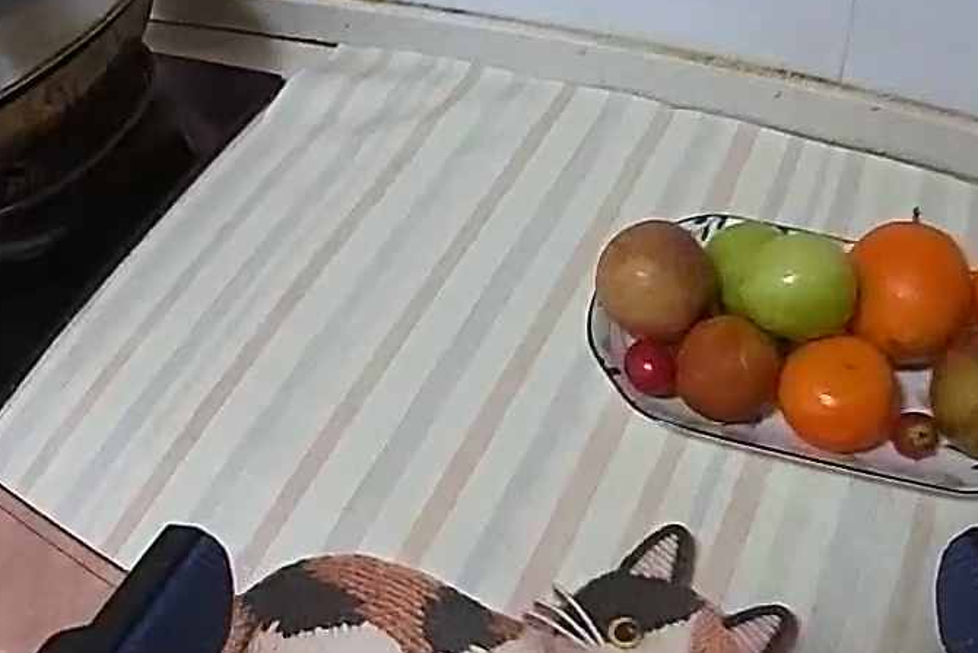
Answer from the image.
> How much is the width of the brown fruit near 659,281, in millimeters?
60 millimeters
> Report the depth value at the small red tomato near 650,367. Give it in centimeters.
46.1 centimeters
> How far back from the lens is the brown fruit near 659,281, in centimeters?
45.9 centimeters
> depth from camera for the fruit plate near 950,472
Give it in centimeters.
43.2 centimeters
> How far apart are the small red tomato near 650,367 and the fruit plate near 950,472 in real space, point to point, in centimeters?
16.9 centimeters
